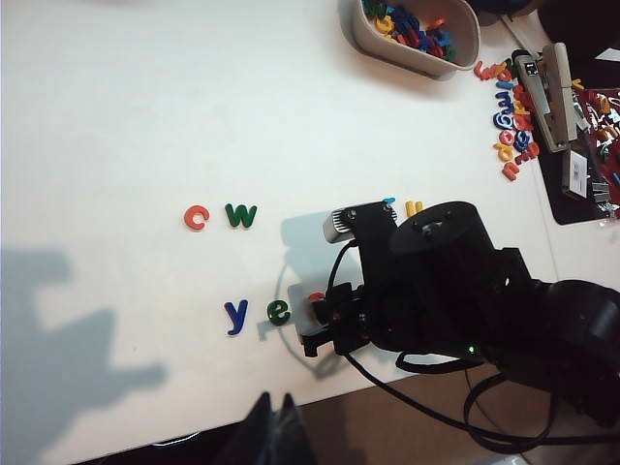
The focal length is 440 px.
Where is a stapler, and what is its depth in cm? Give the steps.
Location: (545, 77)
Edges: (540, 58), (559, 150)
Apparent span = sqrt((559 - 540)**2 + (150 - 58)**2) = 94 px
Actual span ~ 14.5 cm
Depth = focal length * actual span / apparent span = 440 * 14.5 / 94 = 67.9 cm
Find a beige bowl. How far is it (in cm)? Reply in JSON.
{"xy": [461, 21], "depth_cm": 61.5}
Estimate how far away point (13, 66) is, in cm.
40.0
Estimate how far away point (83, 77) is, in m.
0.424
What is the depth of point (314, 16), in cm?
55.4
